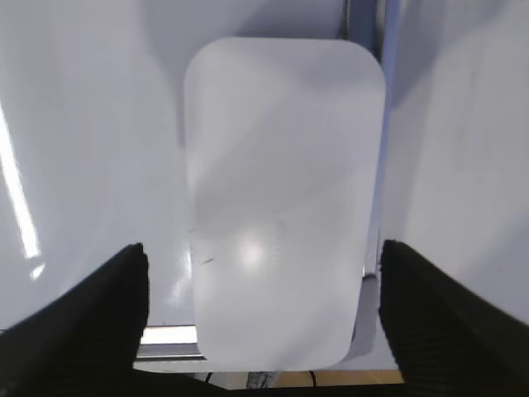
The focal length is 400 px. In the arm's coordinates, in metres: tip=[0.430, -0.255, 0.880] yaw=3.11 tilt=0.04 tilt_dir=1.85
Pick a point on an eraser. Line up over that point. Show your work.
Eraser: at (281, 198)
Going straight down, the gripper lands at: (260, 234)
Error right in the image ≈ 0.007 m
Error up in the image ≈ 0.013 m
Image right, in the arm's axes = (cos(yaw), sin(yaw)) = (cos(3.11), sin(3.11)) = (-1.000, 0.032)
Image up, in the arm's axes = (-sin(yaw), cos(yaw)) = (-0.032, -1.000)
Move = error right · image right + error up · image up = 0.007 · (-1.000, 0.032) + 0.013 · (-0.032, -1.000) = (-0.007, -0.013) m
Target = tip + move = (0.430, -0.255) + (-0.007, -0.013) = (0.423, -0.268) m
Length of the move = √((-0.007)² + (-0.013)²) = 0.015 m
Lined up before the move (within 0.02 m)? 0.015 < 0.02, so yes
